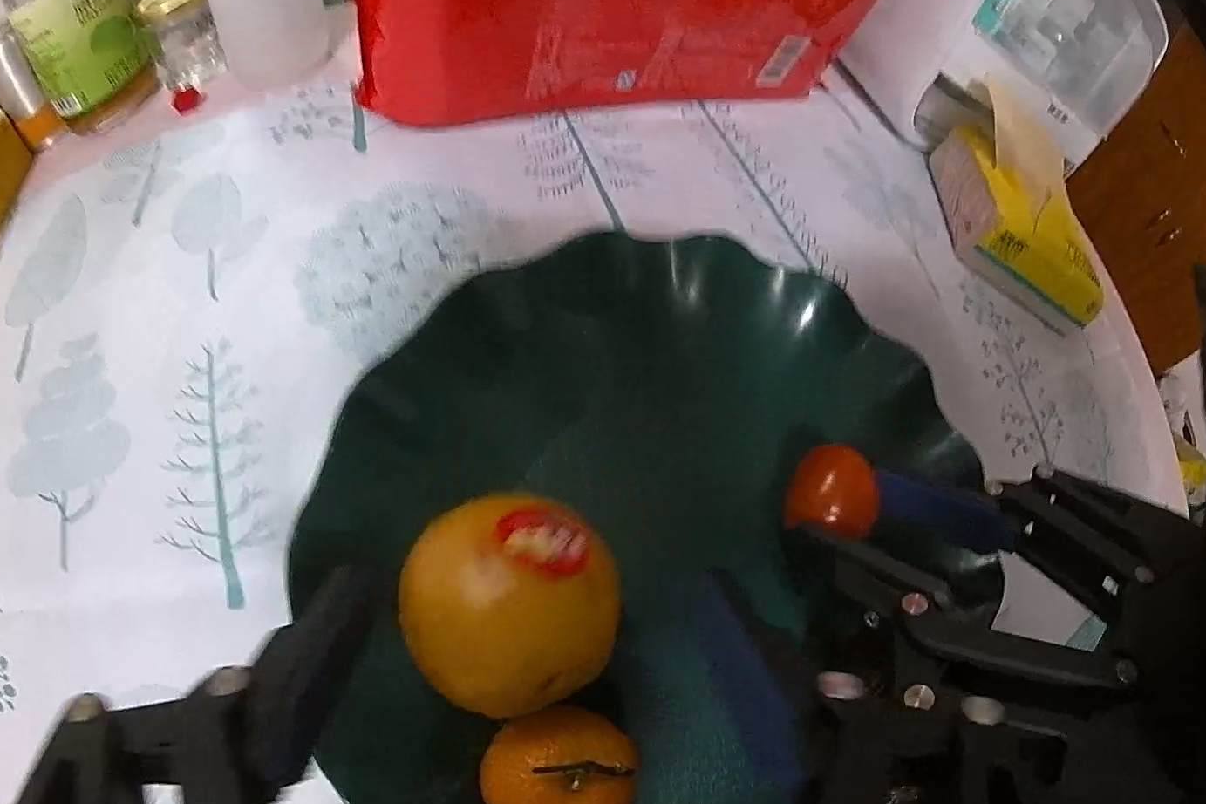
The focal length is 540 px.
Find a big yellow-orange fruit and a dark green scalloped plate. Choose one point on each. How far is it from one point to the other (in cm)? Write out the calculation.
Big yellow-orange fruit: at (508, 604), depth ≈ 10.0 cm
Dark green scalloped plate: at (617, 335), depth ≈ 17.4 cm
Offset across the image ≈ 7.4 cm
Depth offset = 17.4 − 10.0 = 7.4 cm
Total distance = √(offset across the image² + depth offset²) = √(7.4² + 7.4²) = 10.5 cm
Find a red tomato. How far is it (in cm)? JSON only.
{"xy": [831, 487], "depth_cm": 14.5}
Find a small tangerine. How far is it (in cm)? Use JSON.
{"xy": [558, 775], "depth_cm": 10.6}
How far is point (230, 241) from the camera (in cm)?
19.0
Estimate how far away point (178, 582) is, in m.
0.144
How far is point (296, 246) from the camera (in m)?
0.191
